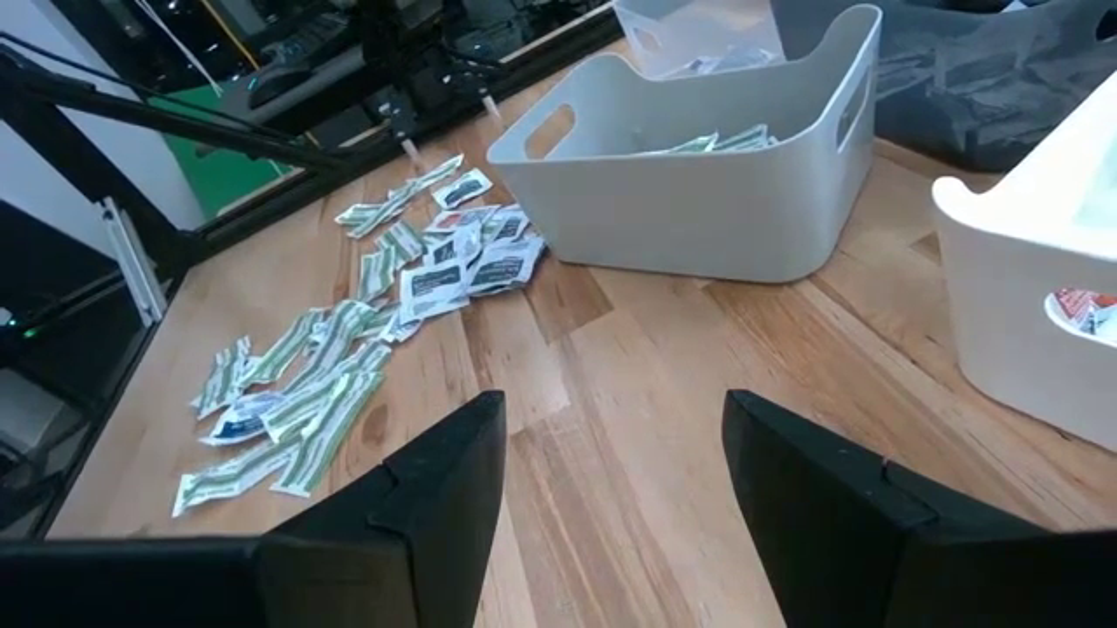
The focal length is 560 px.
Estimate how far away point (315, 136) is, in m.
0.97
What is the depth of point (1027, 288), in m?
0.16
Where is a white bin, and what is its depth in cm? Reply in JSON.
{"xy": [711, 215], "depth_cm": 25.3}
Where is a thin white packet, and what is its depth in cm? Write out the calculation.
Pixel: (472, 185)
Opposite edges: (436, 202), (486, 177)
Size in the image = √((486 - 436)² + (202 - 177)²) = 56 px
True size ≈ 5.3 cm
Depth = focal length × true size / size in the image = 560 × 5.3 / 56 = 53.0 cm
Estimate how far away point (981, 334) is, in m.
0.18
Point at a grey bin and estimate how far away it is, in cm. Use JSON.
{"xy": [986, 75], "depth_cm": 31.3}
